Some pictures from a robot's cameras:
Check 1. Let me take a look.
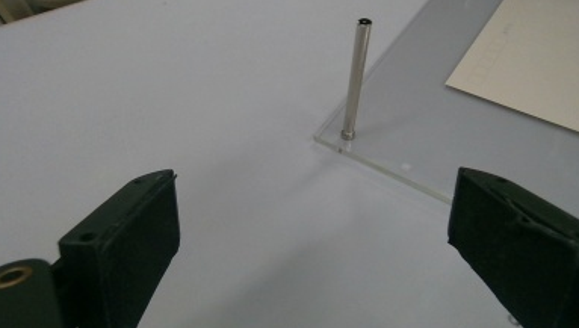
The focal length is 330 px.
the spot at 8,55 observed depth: 10.2 inches
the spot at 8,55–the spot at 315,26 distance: 9.9 inches
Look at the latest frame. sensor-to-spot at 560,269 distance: 2.5 inches
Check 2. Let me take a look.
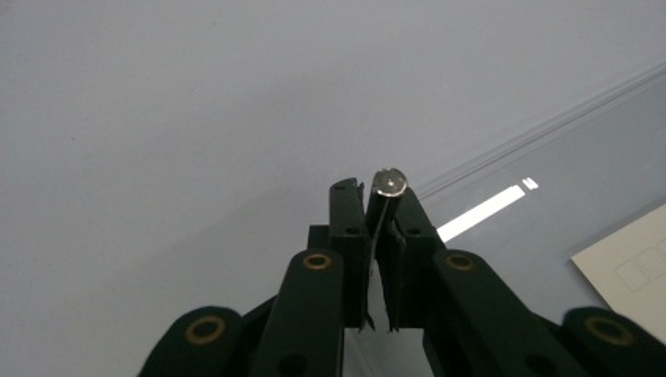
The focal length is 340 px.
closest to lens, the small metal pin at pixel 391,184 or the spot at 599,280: The small metal pin at pixel 391,184
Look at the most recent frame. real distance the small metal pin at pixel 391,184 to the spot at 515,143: 3.7 inches
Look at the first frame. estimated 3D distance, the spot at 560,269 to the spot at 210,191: 5.5 inches
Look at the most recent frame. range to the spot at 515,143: 5.8 inches
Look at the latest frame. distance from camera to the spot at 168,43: 6.9 inches
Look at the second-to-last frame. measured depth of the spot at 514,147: 7.0 inches
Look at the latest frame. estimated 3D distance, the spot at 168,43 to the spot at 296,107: 3.2 inches
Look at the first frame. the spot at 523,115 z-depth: 7.5 inches
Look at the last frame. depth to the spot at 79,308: 4.6 inches
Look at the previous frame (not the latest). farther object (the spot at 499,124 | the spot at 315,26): The spot at 315,26
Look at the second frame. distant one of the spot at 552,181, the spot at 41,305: The spot at 552,181
